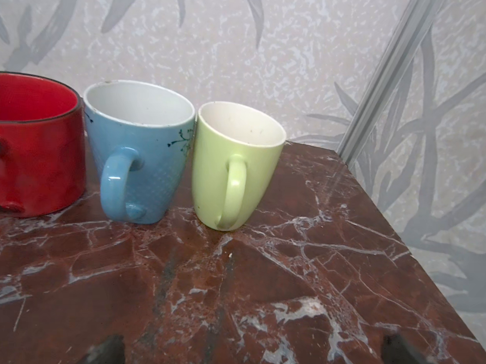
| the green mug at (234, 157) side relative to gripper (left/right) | left |
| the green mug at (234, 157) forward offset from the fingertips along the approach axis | 135 millimeters |
